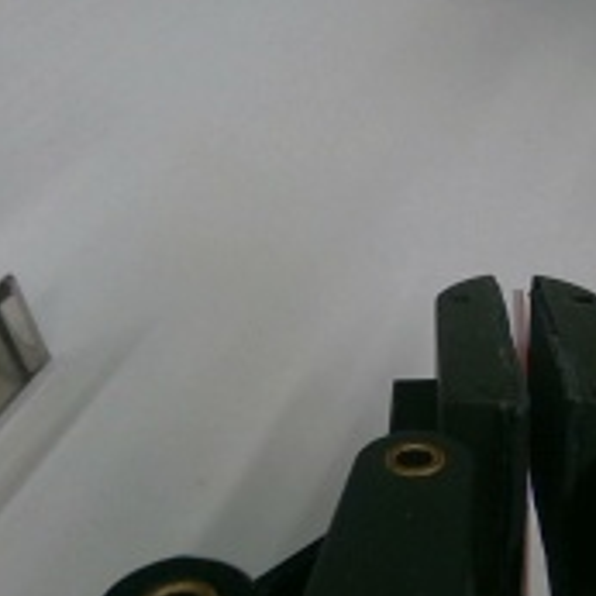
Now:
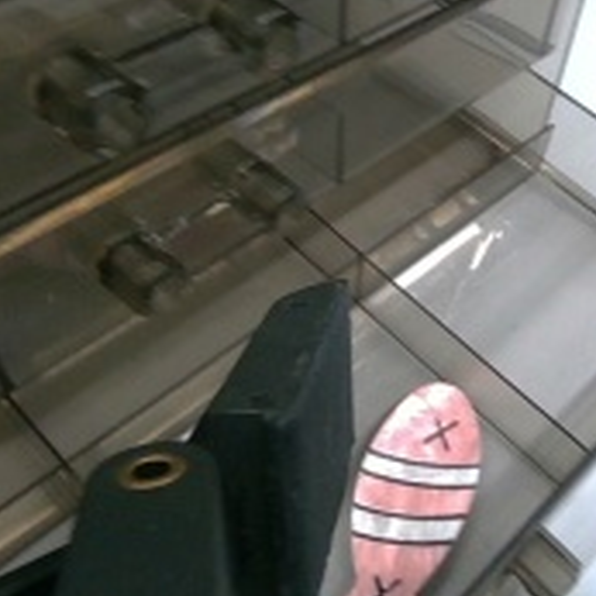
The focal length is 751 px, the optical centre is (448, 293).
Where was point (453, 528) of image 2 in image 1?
out of view
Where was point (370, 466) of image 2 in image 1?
out of view
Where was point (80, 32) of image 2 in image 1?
out of view
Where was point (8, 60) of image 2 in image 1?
out of view
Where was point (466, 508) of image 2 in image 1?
out of view
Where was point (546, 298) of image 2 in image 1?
out of view
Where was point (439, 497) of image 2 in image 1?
out of view
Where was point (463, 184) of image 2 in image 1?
out of view
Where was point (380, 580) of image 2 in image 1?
out of view
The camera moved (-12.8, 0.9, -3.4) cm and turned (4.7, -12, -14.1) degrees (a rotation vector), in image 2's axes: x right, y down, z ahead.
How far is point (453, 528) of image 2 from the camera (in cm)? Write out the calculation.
In image 1: out of view, so can't triangulate
Depth ≈ 14.8 cm
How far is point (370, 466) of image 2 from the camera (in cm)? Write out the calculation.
In image 1: out of view, so can't triangulate
Depth ≈ 15.2 cm
